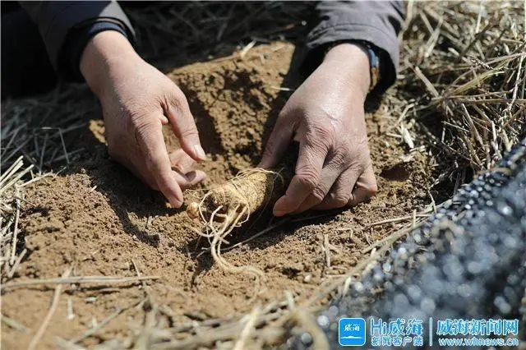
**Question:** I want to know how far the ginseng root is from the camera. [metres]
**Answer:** The ginseng root sits about 0.649 m away.

